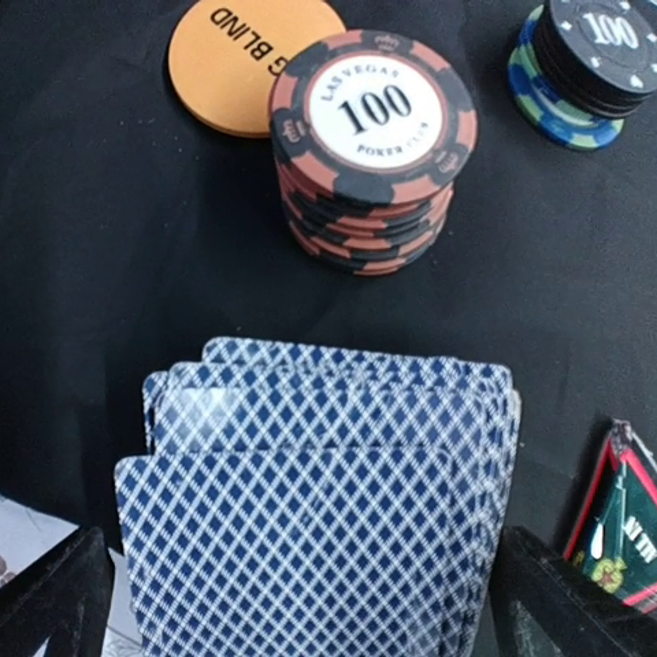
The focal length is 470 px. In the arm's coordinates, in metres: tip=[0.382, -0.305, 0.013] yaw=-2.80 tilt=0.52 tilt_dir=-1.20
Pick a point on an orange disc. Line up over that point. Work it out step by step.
Orange disc: pixel (230, 47)
Spot straight below the gripper: (299, 558)
Gap right in the image ~ -0.018 m
Gap up in the image ~ 0.125 m
Image right, in the arm's axes = (cos(yaw), sin(yaw)) = (cos(-2.80), sin(-2.80)) = (-0.942, -0.335)
Image up, in the arm's axes = (-sin(yaw), cos(yaw)) = (0.335, -0.942)
Move = gap right * image right + gap up * image up = -0.018 * (-0.942, -0.335) + 0.125 * (0.335, -0.942) = (0.059, -0.112) m
Target = tip + move = (0.382, -0.305) + (0.059, -0.112) = (0.441, -0.417) m
Distance to move = sqrt(0.059**2 + (-0.112)**2) = 0.127 m
Lined up already (within 0.02 m)? 0.127 >= 0.02, so no
